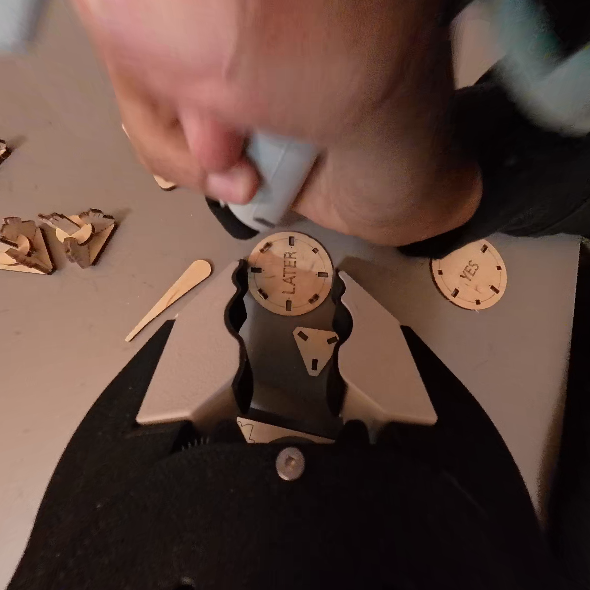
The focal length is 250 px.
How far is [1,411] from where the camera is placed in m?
0.122

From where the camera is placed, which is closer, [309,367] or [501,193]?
[501,193]

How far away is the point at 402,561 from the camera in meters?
0.039

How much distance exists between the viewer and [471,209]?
0.302 ft

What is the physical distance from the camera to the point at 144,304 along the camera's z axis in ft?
0.459

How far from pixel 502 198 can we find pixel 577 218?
0.086 metres

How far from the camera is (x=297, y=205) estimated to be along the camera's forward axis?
9.9cm

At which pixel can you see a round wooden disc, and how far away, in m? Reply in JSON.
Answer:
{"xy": [289, 273], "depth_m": 0.152}

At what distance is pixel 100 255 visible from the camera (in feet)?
0.464

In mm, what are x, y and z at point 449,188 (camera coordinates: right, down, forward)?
(49, -33, 78)

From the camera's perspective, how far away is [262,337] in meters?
0.144

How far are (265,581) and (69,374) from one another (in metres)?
0.146

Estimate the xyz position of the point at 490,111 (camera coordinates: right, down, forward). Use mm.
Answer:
(65, -61, 82)

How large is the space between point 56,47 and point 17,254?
0.150 m

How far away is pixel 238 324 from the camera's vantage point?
0.343ft

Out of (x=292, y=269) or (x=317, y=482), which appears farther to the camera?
(x=292, y=269)

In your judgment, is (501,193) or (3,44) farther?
(501,193)

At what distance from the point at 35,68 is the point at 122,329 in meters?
0.181

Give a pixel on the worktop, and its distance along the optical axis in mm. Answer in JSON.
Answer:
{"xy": [80, 319], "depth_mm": 134}
